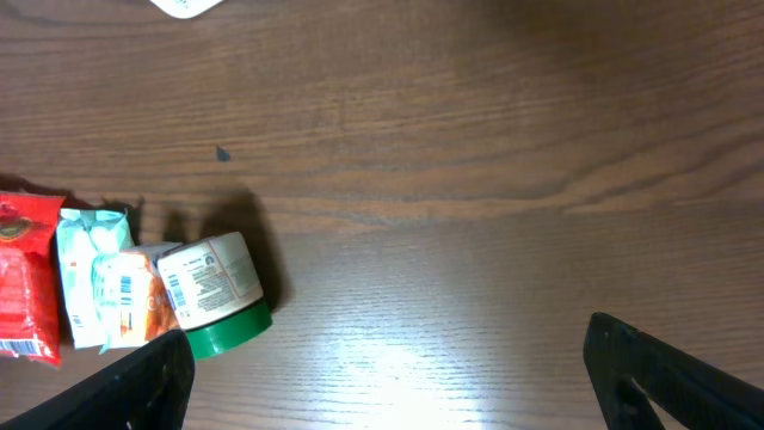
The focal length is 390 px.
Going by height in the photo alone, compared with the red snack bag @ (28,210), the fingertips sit lower.
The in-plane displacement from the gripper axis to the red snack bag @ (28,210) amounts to 32.7 cm to the left and 7.5 cm down.
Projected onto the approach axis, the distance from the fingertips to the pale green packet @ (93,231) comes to 22.9 cm.
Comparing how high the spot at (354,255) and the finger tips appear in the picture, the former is higher.
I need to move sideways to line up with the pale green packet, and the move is 25.4 cm to the left.
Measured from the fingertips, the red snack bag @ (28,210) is 41.8 cm away.
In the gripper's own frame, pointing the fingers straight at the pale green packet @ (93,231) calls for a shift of 25.4 cm to the left and 8.5 cm down.
